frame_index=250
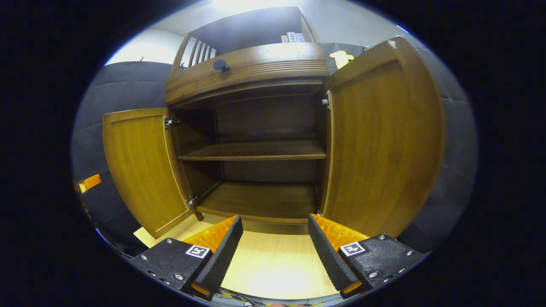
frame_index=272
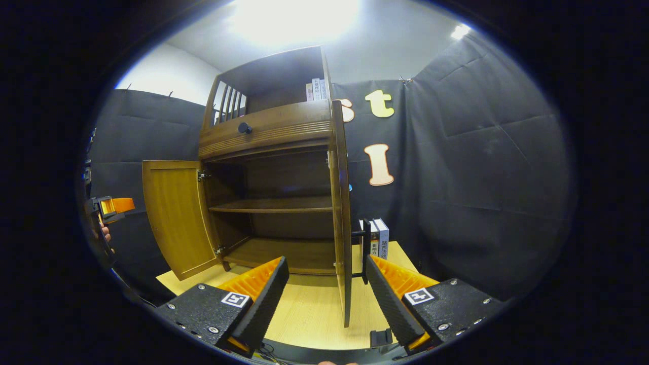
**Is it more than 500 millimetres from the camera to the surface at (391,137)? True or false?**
True.

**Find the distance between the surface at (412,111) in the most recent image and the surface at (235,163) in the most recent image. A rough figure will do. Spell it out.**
One thousand eighty-five millimetres.

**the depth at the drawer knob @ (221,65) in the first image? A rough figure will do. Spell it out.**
Two hundred ninety millimetres.

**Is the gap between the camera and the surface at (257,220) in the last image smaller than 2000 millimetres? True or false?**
True.

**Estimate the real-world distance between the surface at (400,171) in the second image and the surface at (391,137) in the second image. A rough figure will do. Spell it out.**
Two hundred thirty-six millimetres.

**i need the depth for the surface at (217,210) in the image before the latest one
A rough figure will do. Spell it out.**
Four hundred ninety-four millimetres.

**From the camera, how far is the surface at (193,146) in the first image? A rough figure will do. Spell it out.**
Five hundred forty-two millimetres.

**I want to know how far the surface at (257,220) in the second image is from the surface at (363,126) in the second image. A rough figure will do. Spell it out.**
Eight hundred eighty millimetres.

